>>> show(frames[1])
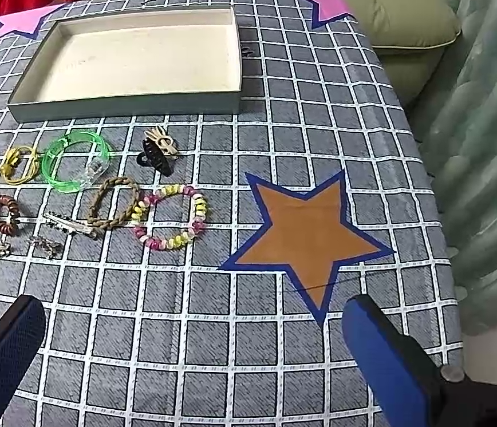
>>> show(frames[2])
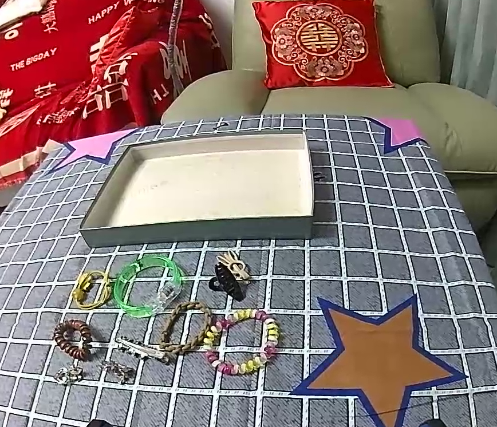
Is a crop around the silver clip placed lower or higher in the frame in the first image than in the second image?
higher
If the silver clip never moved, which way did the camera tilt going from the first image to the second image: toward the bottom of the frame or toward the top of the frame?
toward the top of the frame
